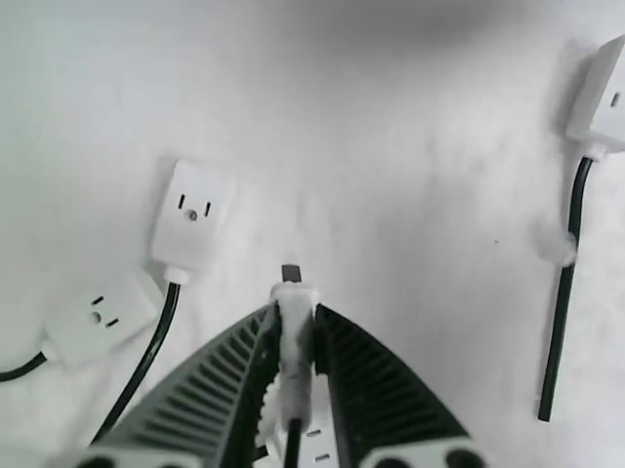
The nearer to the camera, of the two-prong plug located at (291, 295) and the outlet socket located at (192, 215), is the two-prong plug.
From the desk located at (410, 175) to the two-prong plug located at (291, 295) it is 0.105m.
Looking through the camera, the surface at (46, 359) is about 0.206m away.
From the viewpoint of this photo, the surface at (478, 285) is 0.212m away.
